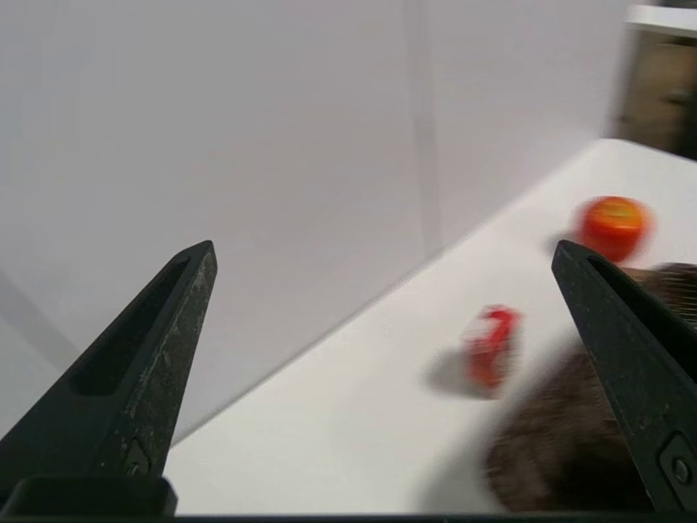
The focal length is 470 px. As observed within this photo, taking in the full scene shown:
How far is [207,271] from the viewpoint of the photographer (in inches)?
4.65

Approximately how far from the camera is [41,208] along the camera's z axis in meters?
0.328

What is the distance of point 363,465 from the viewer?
0.459m

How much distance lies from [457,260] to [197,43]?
1.390ft

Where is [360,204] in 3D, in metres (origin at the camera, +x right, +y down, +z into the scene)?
(0.013, -0.063, 0.515)

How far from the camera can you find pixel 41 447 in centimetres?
6.4

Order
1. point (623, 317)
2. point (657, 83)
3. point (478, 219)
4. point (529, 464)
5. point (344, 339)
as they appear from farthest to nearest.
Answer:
point (657, 83)
point (478, 219)
point (344, 339)
point (529, 464)
point (623, 317)

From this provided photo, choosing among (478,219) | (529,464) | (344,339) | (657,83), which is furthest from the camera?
(657,83)

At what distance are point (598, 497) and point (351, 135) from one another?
1.249 ft

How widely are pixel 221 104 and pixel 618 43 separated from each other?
0.596 m

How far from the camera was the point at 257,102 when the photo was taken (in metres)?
0.388

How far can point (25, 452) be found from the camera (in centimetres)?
6.4

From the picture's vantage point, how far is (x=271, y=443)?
1.627ft

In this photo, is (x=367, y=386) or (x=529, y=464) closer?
(x=529, y=464)

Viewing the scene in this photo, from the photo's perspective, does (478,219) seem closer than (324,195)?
No

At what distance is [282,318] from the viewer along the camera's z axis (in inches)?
20.79

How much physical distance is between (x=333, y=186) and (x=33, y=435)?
0.427 meters

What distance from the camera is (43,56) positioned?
0.288 m

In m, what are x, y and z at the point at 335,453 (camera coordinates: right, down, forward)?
(-0.014, 0.194, 0.474)

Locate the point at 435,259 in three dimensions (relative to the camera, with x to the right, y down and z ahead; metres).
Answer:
(0.119, -0.003, 0.644)

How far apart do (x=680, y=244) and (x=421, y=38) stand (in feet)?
1.354

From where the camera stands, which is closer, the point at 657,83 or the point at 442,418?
the point at 442,418

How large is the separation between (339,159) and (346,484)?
31.6cm
